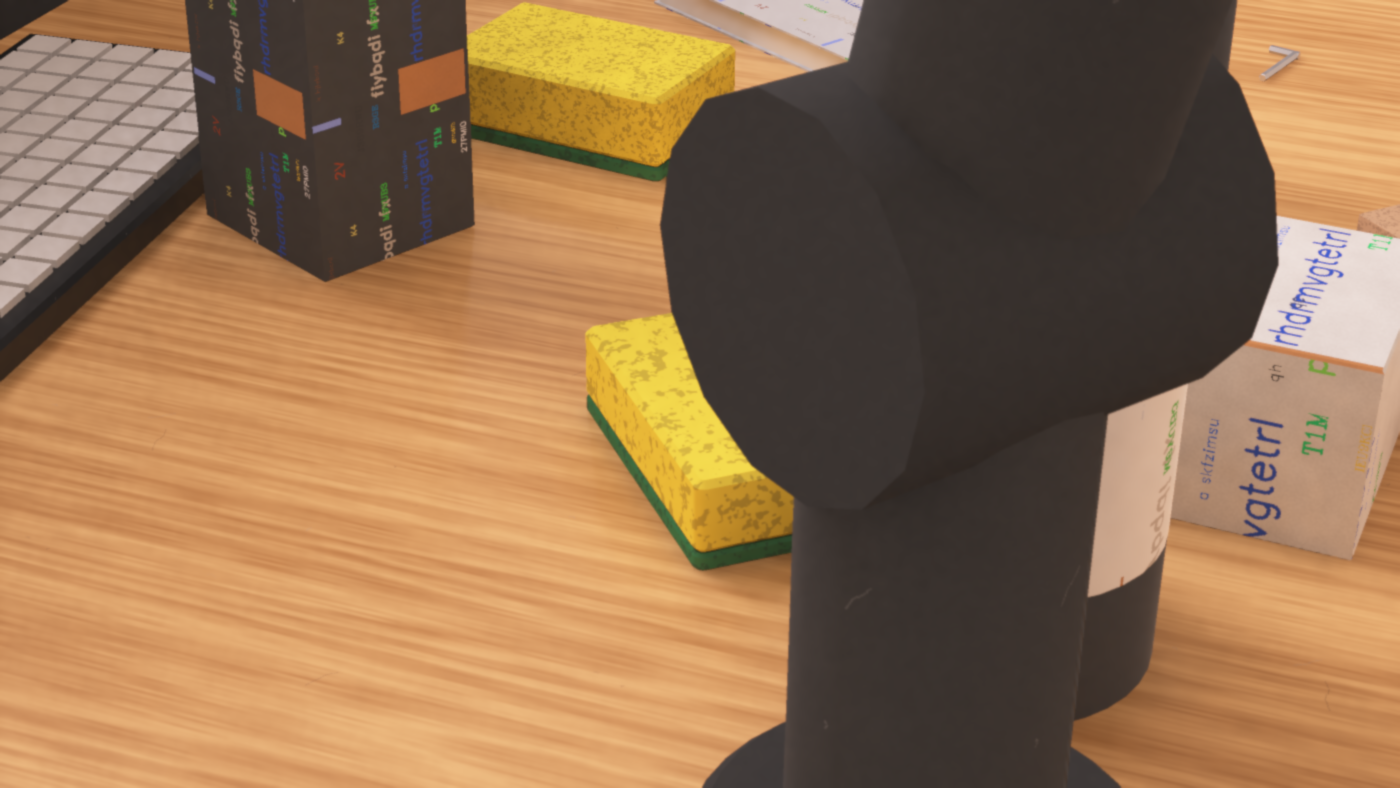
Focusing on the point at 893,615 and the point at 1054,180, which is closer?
the point at 1054,180

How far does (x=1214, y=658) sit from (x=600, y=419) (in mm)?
210

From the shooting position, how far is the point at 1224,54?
0.556 metres

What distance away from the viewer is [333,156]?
82.2 cm

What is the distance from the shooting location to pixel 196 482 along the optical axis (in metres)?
0.726

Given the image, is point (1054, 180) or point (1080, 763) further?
point (1080, 763)

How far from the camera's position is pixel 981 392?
0.421m

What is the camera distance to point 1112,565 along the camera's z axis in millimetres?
607

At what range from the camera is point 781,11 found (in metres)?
1.040

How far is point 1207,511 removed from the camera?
0.707 m

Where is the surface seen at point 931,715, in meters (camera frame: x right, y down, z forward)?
(0.047, 0.065, 0.481)

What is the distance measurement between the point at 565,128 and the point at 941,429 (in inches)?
20.70

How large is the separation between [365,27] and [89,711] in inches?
11.13

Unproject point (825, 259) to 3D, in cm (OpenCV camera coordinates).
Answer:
(2.2, -2.4, 42.4)

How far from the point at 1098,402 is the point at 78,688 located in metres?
0.314

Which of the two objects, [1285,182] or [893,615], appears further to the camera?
[1285,182]

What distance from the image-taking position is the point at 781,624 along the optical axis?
66.5 cm
